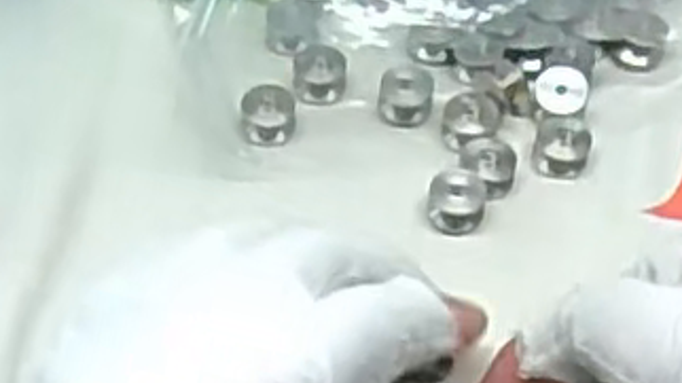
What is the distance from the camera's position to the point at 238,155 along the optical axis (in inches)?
14.34

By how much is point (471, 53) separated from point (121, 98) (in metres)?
0.10

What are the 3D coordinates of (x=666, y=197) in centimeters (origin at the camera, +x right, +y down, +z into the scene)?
(8.5, 0.2, 35.9)

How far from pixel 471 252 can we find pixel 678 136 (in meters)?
0.07

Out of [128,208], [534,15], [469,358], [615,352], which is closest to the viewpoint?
[615,352]

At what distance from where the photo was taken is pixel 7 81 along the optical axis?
0.38m

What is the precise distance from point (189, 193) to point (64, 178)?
0.03m

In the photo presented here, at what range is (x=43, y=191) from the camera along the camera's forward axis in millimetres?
351

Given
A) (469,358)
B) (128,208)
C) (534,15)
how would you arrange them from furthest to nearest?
(534,15)
(128,208)
(469,358)

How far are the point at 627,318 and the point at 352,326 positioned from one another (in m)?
0.06

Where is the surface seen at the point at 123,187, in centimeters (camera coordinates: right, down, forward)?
(-5.7, -0.1, 35.4)

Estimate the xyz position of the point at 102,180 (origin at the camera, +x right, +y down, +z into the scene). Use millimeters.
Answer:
(-63, -3, 355)

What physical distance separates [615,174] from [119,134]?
0.438ft

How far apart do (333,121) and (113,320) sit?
0.11 meters

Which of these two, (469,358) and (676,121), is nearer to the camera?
(469,358)

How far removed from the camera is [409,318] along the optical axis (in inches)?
11.15

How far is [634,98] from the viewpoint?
14.92 inches

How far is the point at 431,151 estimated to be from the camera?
0.37 m

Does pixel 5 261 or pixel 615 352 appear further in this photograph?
pixel 5 261

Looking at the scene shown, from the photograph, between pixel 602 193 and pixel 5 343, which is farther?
pixel 602 193

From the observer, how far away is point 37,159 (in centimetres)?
35.8

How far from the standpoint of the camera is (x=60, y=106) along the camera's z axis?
1.211 feet

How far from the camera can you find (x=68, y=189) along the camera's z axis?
353 mm
